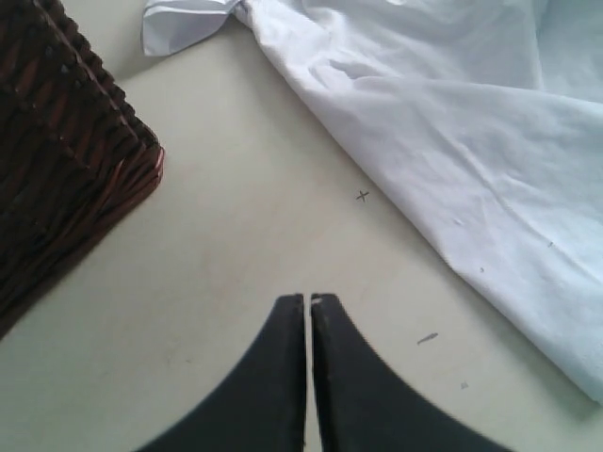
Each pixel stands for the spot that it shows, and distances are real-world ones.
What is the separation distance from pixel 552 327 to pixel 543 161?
10.7 centimetres

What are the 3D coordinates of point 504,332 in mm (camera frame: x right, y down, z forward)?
(122, 77, 280)

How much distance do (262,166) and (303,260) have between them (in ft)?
0.28

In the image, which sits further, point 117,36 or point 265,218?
point 117,36

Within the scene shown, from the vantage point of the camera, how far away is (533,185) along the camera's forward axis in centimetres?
30.4

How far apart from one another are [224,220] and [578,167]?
0.24 m

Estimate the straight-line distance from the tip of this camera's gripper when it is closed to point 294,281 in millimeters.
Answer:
193

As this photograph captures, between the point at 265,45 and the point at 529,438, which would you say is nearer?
the point at 529,438

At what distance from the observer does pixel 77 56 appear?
0.861 ft

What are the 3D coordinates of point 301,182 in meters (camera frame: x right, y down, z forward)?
(0.001, -0.017, 0.345)

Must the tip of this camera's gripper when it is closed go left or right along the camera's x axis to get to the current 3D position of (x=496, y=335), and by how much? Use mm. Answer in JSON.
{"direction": "right", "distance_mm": 116}

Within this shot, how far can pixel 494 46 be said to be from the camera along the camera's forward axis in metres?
0.36

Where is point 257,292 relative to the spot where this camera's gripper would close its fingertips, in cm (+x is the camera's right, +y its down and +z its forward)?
(-3.0, 2.7, 19.2)

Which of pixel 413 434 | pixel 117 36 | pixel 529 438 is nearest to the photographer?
pixel 413 434

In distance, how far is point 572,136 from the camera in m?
0.30

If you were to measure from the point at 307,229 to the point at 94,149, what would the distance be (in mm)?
150

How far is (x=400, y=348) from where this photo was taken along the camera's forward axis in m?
0.28

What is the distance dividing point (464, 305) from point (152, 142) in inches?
9.68

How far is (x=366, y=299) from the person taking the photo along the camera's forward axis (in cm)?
29.9

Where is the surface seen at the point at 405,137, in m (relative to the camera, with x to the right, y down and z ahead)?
(0.075, -0.048, 0.329)

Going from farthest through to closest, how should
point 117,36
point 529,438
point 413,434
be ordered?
1. point 117,36
2. point 529,438
3. point 413,434

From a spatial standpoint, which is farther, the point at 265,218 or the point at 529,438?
the point at 265,218

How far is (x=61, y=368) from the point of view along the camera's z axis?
30.7 centimetres

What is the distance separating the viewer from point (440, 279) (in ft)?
0.98

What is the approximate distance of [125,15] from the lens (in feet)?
1.48

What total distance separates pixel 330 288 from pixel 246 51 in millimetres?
229

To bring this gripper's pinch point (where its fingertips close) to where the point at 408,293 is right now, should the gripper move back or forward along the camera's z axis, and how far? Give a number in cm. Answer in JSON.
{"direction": "forward", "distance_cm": 17.8}
